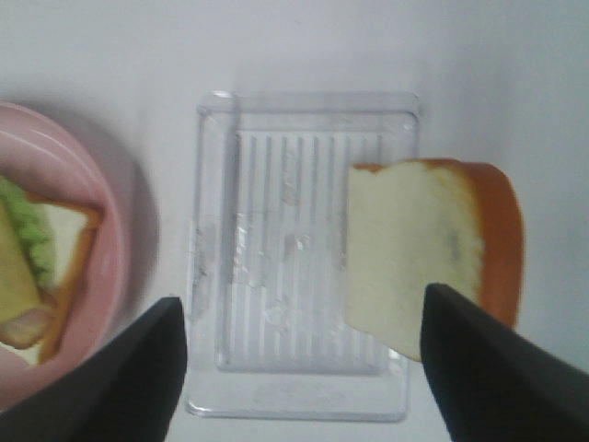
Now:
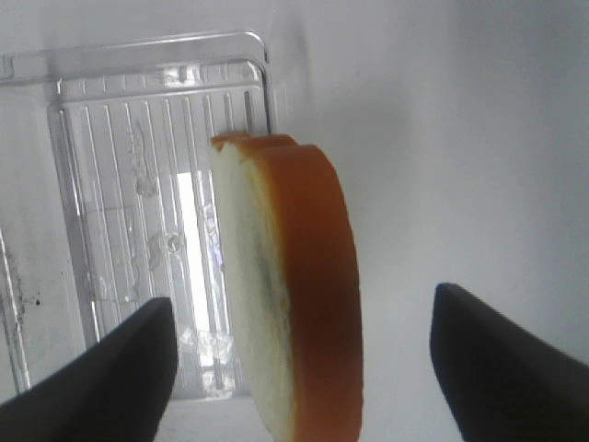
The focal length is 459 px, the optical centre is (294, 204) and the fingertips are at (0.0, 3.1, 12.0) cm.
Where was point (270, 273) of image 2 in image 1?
[458, 236]
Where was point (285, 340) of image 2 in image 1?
[473, 274]
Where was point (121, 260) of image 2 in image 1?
[258, 252]
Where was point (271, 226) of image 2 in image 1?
[468, 205]
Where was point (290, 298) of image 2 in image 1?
[484, 247]
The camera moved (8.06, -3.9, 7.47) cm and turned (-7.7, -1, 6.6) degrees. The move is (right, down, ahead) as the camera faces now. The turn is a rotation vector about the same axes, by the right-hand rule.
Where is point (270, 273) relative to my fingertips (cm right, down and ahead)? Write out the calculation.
Match in image 1: (458, 236)
Lens distortion: small
Without the rotation = (458, 236) rotated by (7.7, 1, -6.6) degrees = (467, 155)
Parallax in x = 467 − 270 = 197 px
Pixels from centre = 467 − 294 = 173 px
Depth = (focal length × move right − pixels from centre × move ahead) ÷ parallax = (459 × 8.06 − 173 × 7.47) ÷ 197 = (3699.54 − 1292.31) ÷ 197 = 2407.23 ÷ 197 = 12.2 cm
Right of the camera = (x − centre x) × depth ÷ focal length = (270 − 294) × 12.2 ÷ 459 = -0.6 cm
Down from the camera = (y − centre y) × depth ÷ focal length = (273 − 204) × 12.2 ÷ 459 = 1.8 cm
From the fingertips = (right, down, depth) − fingertips = (-0.6, 1.8, 12.2) − (0.0, 3.1, 12.0) = (-0.6, -1.3, 0.2) cm
Is that point where the fingertips would close? maybe
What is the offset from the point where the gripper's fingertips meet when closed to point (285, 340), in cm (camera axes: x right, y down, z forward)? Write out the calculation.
Match in image 1: (473, 274)
Lens distortion: small
Without the rotation = (473, 274) rotated by (7.7, 1, -6.6) degrees = (484, 191)
Parallax in x = 484 − 285 = 199 px
Pixels from centre = 484 − 294 = 190 px
Depth = (focal length × move right − pixels from centre × move ahead) ÷ parallax = (459 × 8.06 − 190 × 7.47) ÷ 199 = (3699.54 − 1419.3) ÷ 199 = 2280.24 ÷ 199 = 11.5 cm
Right of the camera = (x − centre x) × depth ÷ focal length = (285 − 294) × 11.5 ÷ 459 = -0.2 cm
Down from the camera = (y − centre y) × depth ÷ focal length = (340 − 204) × 11.5 ÷ 459 = 3.4 cm
From the fingertips = (right, down, depth) − fingertips = (-0.2, 3.4, 11.5) − (0.0, 3.1, 12.0) = (-0.2, 0.3, -0.5) cm
Is that point where the fingertips would close? yes
